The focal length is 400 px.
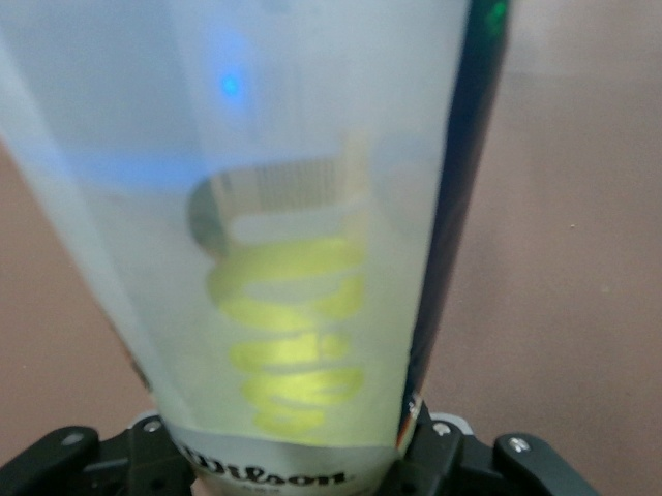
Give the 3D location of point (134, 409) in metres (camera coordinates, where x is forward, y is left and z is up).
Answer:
(0.186, 0.093, -0.074)

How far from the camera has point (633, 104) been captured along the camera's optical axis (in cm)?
36.5

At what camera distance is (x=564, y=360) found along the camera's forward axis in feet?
0.631

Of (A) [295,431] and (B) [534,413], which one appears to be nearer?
(A) [295,431]

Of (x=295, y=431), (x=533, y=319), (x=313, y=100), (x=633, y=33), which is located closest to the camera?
(x=313, y=100)

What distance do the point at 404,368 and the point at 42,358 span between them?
215mm

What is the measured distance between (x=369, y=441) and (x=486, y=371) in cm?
13.2

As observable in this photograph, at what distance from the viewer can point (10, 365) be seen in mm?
207

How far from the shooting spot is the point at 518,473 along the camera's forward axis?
3.23 inches

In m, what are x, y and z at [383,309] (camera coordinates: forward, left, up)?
(0.066, -0.008, -0.009)

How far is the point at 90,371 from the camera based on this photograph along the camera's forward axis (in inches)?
7.95

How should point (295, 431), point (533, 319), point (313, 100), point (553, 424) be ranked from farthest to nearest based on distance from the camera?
point (533, 319) > point (553, 424) > point (295, 431) > point (313, 100)

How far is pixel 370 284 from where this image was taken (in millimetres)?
63

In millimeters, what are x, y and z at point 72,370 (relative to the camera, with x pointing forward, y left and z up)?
(203, 133, -60)

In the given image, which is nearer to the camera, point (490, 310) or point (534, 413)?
point (534, 413)

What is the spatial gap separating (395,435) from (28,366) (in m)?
0.212

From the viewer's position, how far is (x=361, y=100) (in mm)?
52

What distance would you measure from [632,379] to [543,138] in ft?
0.712

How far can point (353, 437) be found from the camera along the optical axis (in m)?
0.075

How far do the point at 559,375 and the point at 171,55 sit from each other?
20.5 centimetres

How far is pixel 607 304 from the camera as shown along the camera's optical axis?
0.214 metres

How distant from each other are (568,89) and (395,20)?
0.434 meters

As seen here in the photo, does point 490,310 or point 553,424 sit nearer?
point 553,424
